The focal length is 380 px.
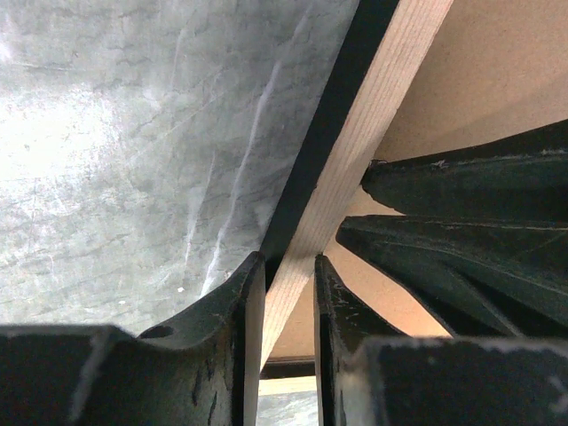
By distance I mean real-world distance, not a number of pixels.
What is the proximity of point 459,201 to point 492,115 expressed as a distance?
0.168 ft

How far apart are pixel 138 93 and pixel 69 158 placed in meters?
0.029

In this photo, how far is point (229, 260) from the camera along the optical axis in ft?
0.526

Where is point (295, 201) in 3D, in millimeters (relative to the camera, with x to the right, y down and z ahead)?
(4, -4, 134)

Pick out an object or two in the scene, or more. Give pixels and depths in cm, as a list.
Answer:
- light wood rail (358,133): 11.3 cm

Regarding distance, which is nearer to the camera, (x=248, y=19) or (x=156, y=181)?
(x=248, y=19)

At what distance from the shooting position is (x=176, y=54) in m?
0.107

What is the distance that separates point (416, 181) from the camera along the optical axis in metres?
0.116

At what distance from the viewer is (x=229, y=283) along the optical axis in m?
0.110

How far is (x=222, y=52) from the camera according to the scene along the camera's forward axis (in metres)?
0.110

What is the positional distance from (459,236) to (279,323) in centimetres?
8.9

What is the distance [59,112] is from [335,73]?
0.264ft

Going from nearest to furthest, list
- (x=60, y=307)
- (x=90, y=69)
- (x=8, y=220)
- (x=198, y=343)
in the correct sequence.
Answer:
(x=198, y=343) → (x=90, y=69) → (x=8, y=220) → (x=60, y=307)

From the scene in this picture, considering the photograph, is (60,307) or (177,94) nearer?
(177,94)

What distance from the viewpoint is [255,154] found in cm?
13.3

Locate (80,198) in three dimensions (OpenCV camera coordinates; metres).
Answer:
(-0.065, -0.005, 0.126)

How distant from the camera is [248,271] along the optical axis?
12.0 centimetres

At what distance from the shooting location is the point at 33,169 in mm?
117
